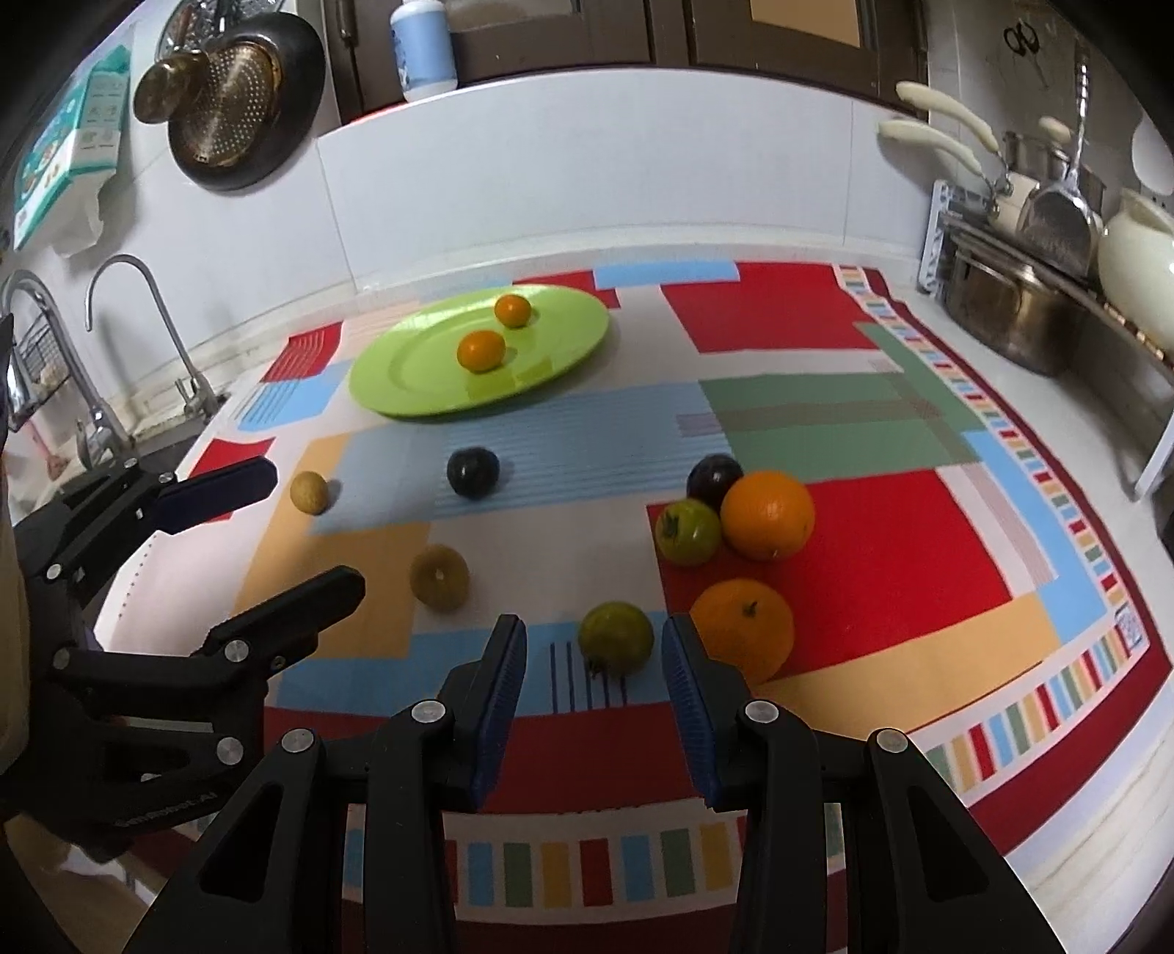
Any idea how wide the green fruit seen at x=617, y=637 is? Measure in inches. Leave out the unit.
1.1

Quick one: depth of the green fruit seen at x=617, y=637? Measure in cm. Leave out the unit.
15.3

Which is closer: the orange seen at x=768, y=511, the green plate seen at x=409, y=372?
orange

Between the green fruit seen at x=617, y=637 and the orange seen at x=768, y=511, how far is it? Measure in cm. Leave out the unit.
7.7

